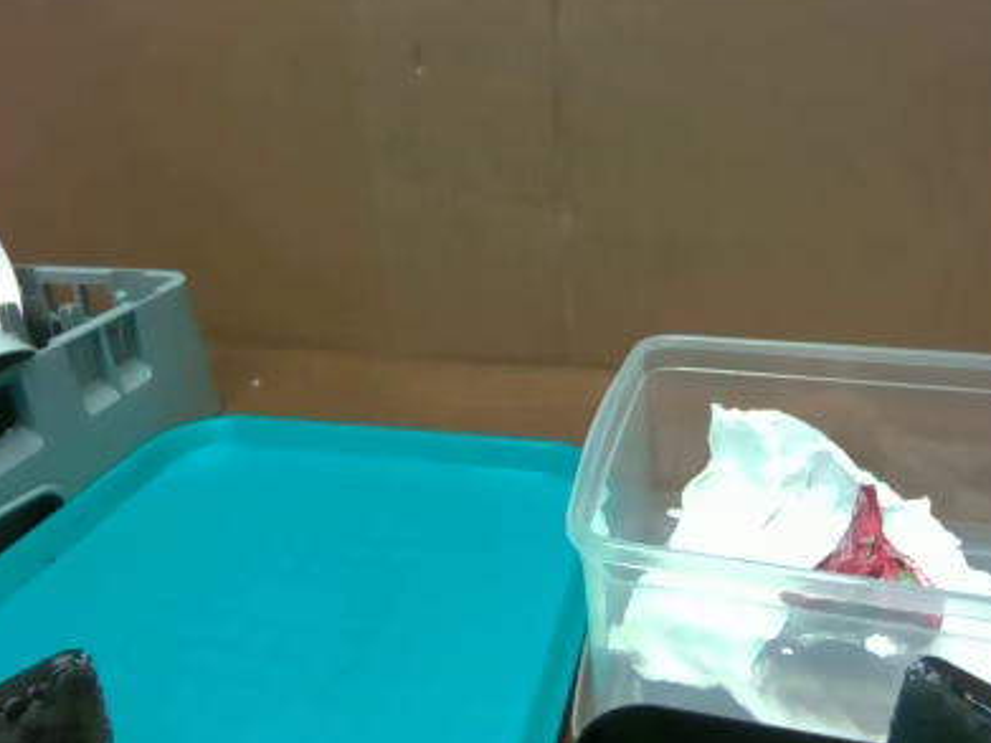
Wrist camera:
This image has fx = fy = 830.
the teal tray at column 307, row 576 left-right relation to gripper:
Left.
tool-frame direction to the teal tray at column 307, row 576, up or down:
Down.
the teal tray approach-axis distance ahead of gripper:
10.6 inches.
